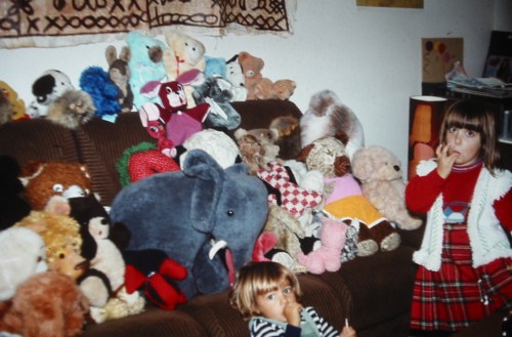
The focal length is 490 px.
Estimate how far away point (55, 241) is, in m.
1.448
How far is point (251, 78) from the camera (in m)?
2.426
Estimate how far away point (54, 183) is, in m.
1.573
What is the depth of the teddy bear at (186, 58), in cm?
217.2
